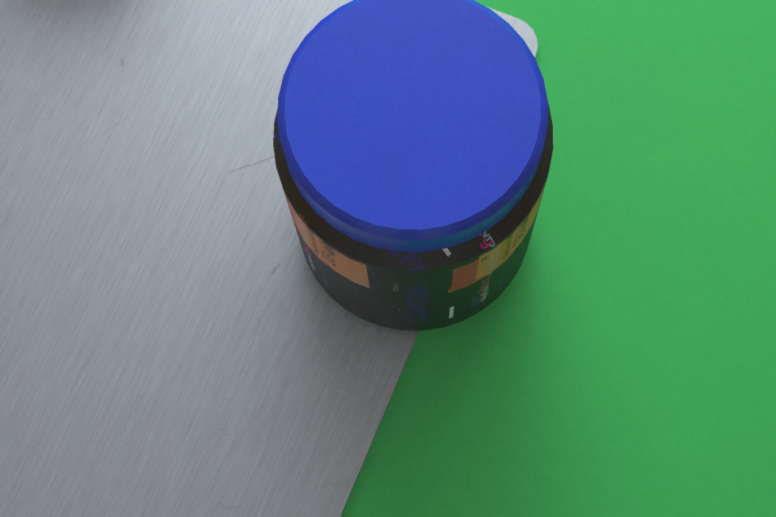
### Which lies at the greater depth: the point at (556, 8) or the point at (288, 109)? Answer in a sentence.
Looking at the point at (556, 8) and the point at (288, 109), the one further back is the point at (556, 8).

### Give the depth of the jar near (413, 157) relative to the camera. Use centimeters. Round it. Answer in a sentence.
The photo places the jar near (413, 157) at a depth of 33 cm.

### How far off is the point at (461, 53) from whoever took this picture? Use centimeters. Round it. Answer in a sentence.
Seen from the camera, the point at (461, 53) lies at a depth of 34 cm.

